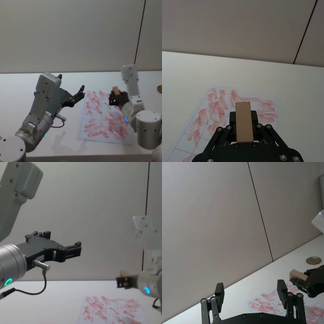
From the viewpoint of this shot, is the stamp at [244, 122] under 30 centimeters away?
yes
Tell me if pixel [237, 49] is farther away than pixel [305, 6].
yes
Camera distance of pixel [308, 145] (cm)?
Looking through the camera, pixel [308, 145] is about 28 centimeters away.
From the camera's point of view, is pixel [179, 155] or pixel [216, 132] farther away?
Of pixel [216, 132] and pixel [179, 155], the more remote from the camera is pixel [179, 155].
